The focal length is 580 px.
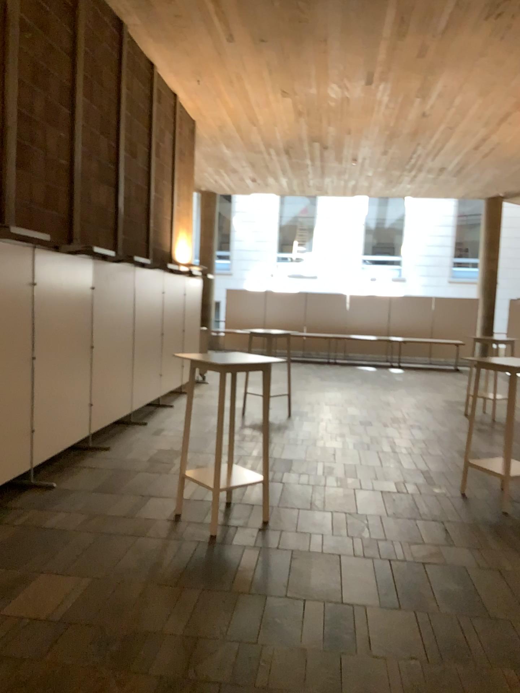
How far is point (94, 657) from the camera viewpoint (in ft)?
8.30

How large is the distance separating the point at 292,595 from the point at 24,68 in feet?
14.4

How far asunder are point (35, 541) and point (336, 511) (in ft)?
7.02

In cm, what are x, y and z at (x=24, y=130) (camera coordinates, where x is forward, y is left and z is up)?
(469, 189, 168)

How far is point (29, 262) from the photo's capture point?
4.60 m

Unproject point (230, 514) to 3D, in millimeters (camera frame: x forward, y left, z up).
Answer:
(4223, 208, -1273)

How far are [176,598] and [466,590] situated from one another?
1.64 meters

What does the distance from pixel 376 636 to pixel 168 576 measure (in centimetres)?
118

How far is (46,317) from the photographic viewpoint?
15.9ft

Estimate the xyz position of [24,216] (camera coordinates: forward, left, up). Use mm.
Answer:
(4746, 1912, 997)

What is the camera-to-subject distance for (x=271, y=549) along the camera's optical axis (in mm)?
3727

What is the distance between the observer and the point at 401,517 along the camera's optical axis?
14.4 feet

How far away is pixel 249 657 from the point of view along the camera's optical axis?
2582 mm

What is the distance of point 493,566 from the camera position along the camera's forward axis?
12.1ft

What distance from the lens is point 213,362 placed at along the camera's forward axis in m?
4.02

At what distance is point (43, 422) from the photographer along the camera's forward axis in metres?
4.87

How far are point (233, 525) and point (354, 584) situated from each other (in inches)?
41.3
